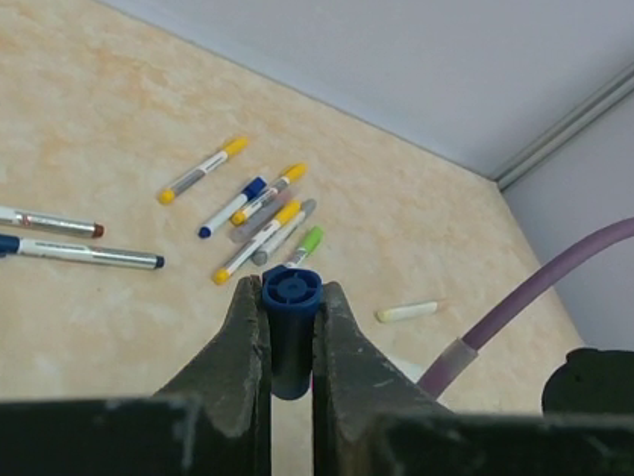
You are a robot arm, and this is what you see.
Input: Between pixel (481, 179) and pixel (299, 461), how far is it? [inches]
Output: Looks like 35.9 inches.
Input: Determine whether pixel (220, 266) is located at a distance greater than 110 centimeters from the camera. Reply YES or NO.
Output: NO.
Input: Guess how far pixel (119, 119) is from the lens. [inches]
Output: The depth is 19.2 inches.
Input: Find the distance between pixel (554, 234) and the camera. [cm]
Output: Pixel (554, 234) sits about 96.5 centimeters away.
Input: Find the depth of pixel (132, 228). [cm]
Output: Around 42.8 centimeters.
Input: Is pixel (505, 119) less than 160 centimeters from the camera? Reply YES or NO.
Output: YES.
